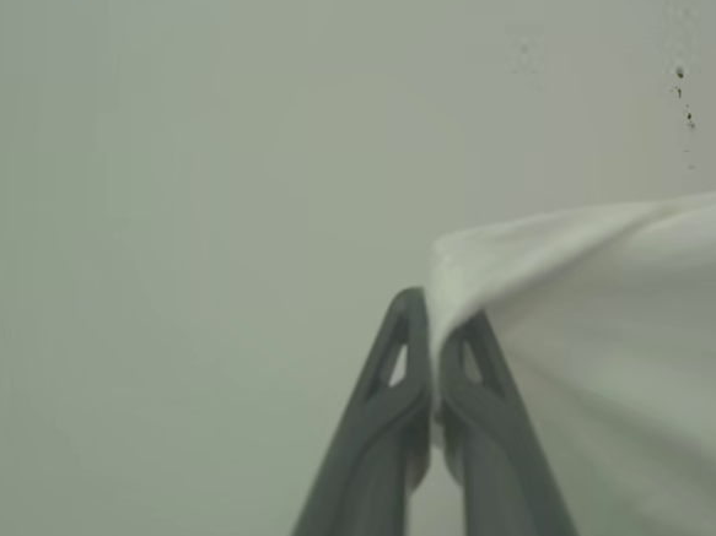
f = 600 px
- range to pixel (630,91) (m): 0.42
- d(pixel (502,104), the pale wall seen at (47,146)) (m): 0.31
- distance from pixel (582,125) to pixel (182,214) (m): 0.29
- camera-to-pale wall seen at (47,146) distance (m): 0.44
- pixel (182,214) farther than pixel (130,461) by (m): 0.07
- pixel (502,104) camera range (m): 0.43
- pixel (537,27) camera depth (m): 0.43
